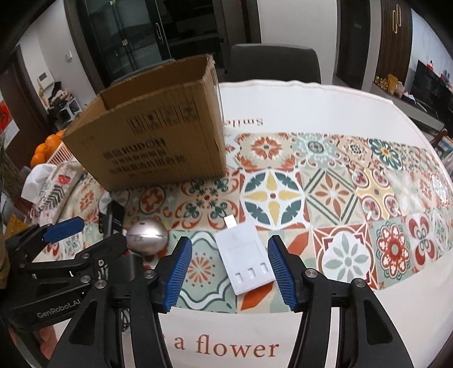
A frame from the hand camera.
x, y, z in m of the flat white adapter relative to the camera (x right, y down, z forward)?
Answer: (0.018, 0.068, 0.174)
